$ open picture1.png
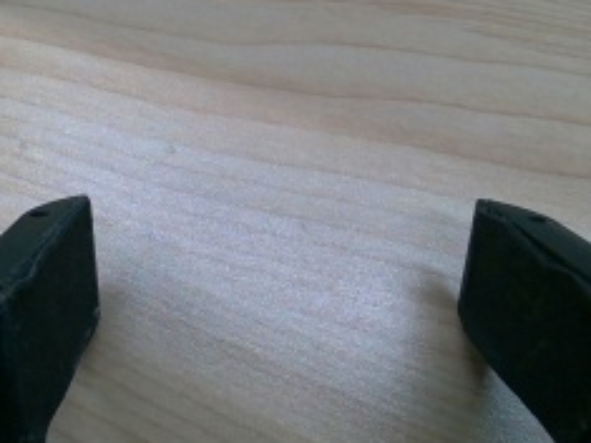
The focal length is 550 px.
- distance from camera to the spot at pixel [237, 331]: 4.1 inches
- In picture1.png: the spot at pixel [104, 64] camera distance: 5.1 inches
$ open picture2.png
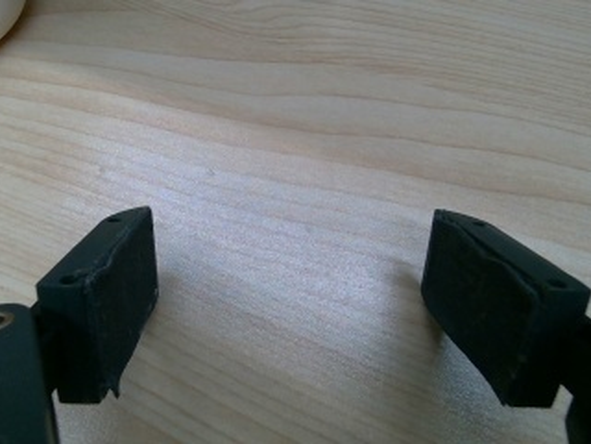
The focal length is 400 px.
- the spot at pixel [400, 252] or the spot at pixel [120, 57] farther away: the spot at pixel [120, 57]
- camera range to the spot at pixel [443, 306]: 3.4 inches
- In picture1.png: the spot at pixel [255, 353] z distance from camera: 4.0 inches
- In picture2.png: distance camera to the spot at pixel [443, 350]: 4.1 inches
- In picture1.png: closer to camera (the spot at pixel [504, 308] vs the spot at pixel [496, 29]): the spot at pixel [504, 308]
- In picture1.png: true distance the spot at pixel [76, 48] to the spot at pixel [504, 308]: 4.4 inches
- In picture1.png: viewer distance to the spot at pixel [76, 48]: 5.2 inches
